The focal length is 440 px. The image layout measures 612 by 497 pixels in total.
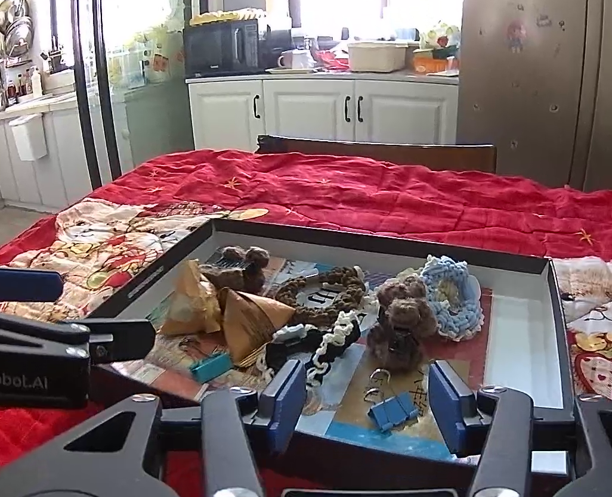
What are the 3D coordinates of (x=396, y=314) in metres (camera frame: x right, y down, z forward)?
(0.052, 0.038, 0.251)

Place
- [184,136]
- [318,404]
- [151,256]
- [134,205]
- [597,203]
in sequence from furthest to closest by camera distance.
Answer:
1. [184,136]
2. [134,205]
3. [597,203]
4. [151,256]
5. [318,404]

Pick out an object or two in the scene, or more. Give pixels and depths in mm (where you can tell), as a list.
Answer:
- light blue knit ring [455,292]
- teal binder clip [210,365]: 283 mm
- black-and-cream scrunchie [333,343]: 256 mm
- black shallow box [561,331]: 248 mm
- blue binder clip [393,413]: 235 mm

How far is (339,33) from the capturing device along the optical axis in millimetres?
2045

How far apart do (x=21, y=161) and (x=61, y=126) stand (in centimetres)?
67.7

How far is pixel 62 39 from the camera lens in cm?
298.3

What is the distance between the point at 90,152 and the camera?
1807mm

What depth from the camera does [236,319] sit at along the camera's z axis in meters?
0.292

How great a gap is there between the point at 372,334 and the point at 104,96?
1.915 m

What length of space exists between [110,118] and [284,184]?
1.598m

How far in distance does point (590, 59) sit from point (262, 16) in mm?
1486

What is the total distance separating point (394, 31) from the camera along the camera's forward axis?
1.903 metres

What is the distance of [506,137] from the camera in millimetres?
1275

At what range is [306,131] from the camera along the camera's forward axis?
1.947 metres

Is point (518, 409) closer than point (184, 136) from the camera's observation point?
Yes

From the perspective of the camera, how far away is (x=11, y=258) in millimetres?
469

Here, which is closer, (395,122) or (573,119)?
(573,119)

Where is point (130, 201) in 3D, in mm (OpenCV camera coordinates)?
(-258, -70, 615)
